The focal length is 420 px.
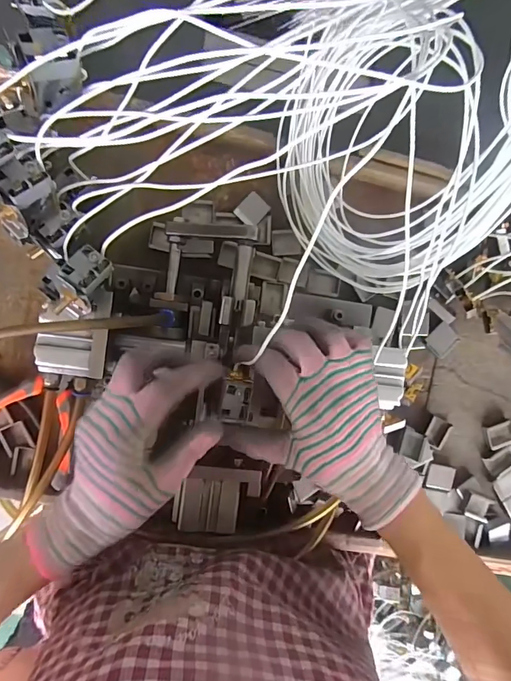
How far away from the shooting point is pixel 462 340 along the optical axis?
0.479 metres

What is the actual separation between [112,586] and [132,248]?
0.301 meters

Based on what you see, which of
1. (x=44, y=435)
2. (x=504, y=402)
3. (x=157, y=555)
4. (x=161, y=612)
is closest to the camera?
(x=161, y=612)

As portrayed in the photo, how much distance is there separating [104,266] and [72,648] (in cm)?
24.3

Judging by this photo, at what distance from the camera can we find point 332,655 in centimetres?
26.7

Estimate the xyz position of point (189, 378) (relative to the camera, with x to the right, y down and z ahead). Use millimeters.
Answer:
(-46, 27, 294)

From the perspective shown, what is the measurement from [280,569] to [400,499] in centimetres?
10.9

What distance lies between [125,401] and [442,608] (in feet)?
0.904

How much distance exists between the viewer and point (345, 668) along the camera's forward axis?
0.261 m

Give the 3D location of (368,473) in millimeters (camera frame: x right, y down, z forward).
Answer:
(84, 99, 312)

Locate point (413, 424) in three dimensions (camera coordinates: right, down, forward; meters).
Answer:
(0.177, 0.093, 0.470)

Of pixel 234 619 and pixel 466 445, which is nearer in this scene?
pixel 234 619

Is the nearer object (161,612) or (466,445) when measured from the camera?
(161,612)

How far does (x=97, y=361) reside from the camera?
1.120ft

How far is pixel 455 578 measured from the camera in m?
0.310

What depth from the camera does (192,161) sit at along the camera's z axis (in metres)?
0.431

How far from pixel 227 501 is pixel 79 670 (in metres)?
0.171

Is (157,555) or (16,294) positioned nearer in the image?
(157,555)

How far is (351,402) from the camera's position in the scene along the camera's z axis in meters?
0.308

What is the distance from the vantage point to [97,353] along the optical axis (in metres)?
0.342

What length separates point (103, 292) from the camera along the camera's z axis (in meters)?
0.339

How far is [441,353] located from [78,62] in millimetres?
420

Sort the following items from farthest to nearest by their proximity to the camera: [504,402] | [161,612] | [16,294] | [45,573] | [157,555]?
[504,402] > [16,294] > [157,555] > [45,573] > [161,612]
